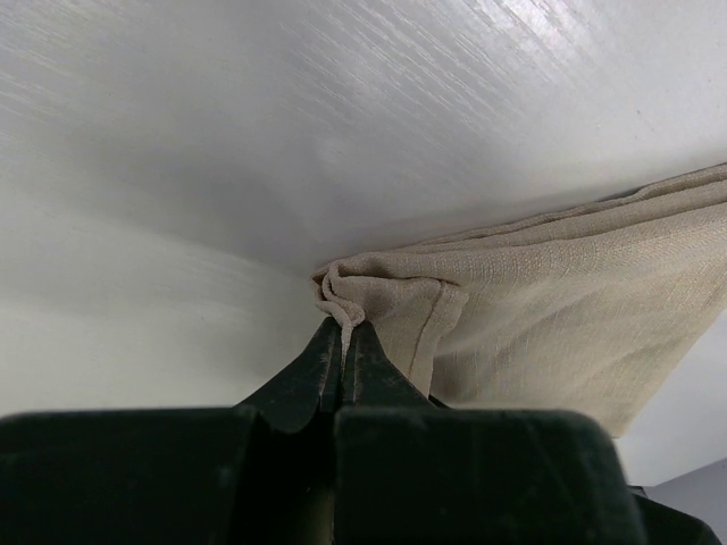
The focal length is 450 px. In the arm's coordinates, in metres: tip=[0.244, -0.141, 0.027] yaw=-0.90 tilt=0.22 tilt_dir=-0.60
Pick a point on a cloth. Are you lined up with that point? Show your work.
Cloth: at (571, 309)
Where the gripper would land: (345, 312)
Gap right in the picture ≈ 0.101 m
Gap up in the picture ≈ -0.033 m
Picture right, in the arm's axes = (cos(yaw), sin(yaw)) = (cos(-0.90), sin(-0.90)) = (0.622, -0.783)
Picture up, in the arm's axes = (-sin(yaw), cos(yaw)) = (0.783, 0.622)
Move = gap right × picture right + gap up × picture up = 0.101 × (0.622, -0.783) + (-0.033) × (0.783, 0.622) = (0.037, -0.100) m
New position = tip + move = (0.244, -0.141) + (0.037, -0.100) = (0.281, -0.241) m
Distance to move = √(0.037² + (-0.100)²) = 0.107 m
Lined up (within 0.02 m)? 0.107 ≥ 0.02, so no
